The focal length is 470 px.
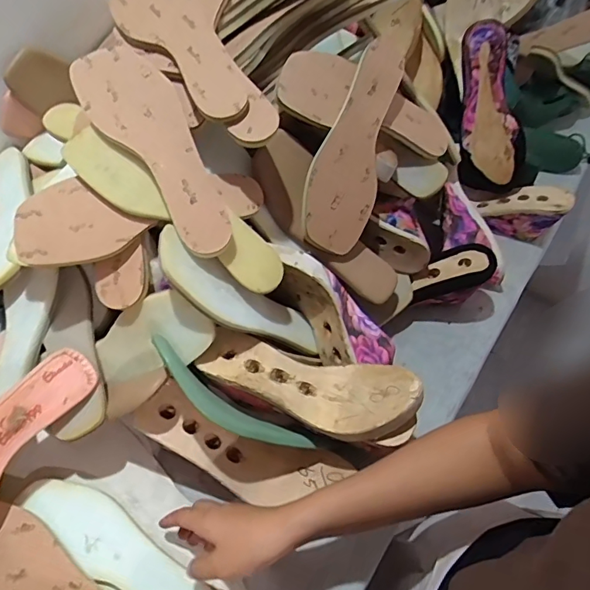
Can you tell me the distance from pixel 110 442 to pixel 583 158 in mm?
875

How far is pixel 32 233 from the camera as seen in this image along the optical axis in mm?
452

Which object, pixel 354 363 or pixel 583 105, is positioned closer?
pixel 354 363

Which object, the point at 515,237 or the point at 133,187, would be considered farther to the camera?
the point at 515,237

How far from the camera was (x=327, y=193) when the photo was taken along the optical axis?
0.53m

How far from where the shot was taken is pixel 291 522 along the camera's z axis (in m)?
0.40

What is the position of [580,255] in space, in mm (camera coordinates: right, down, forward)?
(805, -111, 1319)

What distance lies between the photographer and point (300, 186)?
1.776ft

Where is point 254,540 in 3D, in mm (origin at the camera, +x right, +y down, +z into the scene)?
(-34, 207, 394)

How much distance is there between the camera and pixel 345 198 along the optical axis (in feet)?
1.76

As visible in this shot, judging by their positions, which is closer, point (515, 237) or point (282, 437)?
point (282, 437)

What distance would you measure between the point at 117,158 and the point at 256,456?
0.34 metres

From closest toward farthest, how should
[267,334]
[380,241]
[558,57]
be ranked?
[267,334]
[380,241]
[558,57]

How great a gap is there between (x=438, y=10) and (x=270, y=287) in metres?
0.56

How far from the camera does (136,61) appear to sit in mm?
484

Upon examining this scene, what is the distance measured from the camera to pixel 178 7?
0.50 m

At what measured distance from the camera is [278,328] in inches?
20.60

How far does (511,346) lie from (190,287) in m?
1.30

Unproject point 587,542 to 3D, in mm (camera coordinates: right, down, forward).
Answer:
(156, 132, 250)

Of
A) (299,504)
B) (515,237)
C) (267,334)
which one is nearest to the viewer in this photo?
(299,504)

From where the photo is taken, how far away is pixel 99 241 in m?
0.46

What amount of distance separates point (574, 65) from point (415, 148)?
1.774 feet

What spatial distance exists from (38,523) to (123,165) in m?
0.36
